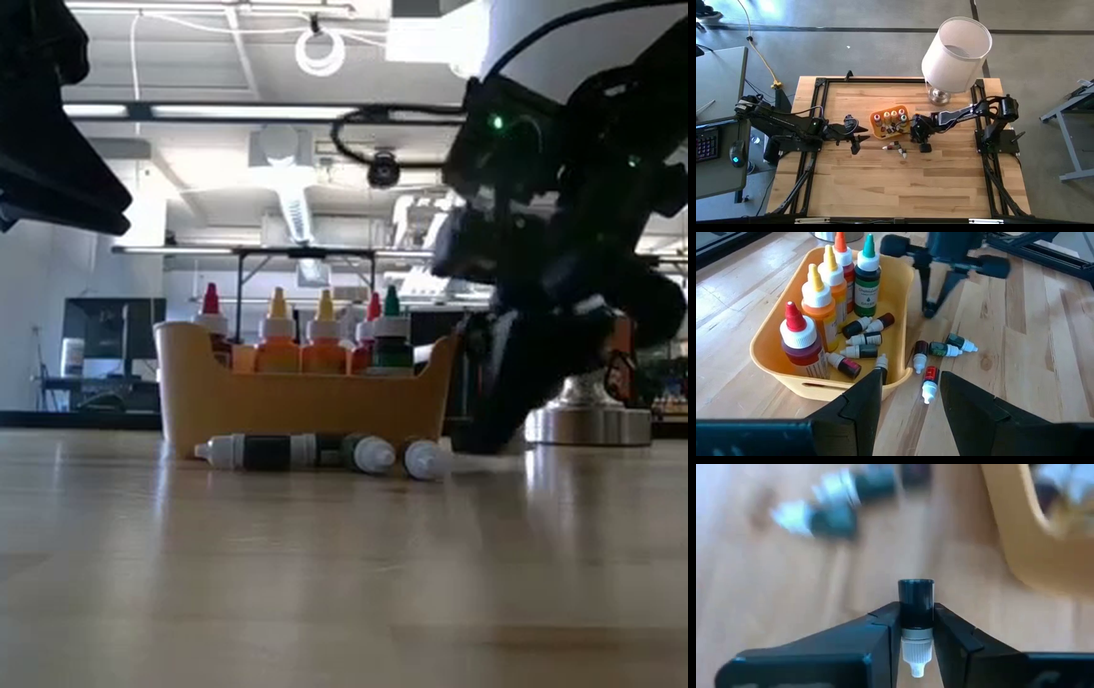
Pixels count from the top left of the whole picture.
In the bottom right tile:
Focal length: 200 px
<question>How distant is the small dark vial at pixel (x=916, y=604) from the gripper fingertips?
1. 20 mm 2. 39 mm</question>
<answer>1.</answer>
